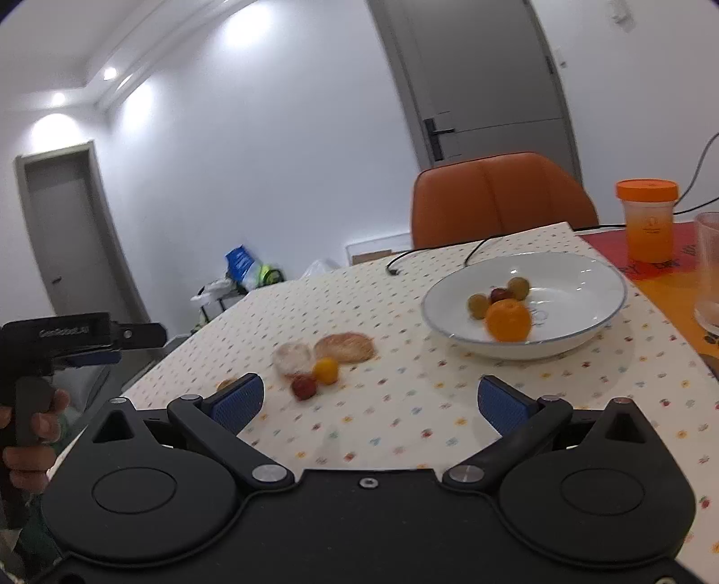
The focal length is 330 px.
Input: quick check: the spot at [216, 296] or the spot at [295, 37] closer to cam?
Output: The spot at [295, 37] is closer to the camera.
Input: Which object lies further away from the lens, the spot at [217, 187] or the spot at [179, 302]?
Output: The spot at [179, 302] lies farther out.
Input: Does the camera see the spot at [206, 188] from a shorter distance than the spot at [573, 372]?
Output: No.
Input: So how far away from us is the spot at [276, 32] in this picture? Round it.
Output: Somewhere near 1.5 m.
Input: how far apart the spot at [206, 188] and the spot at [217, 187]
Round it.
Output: ~0.1 m
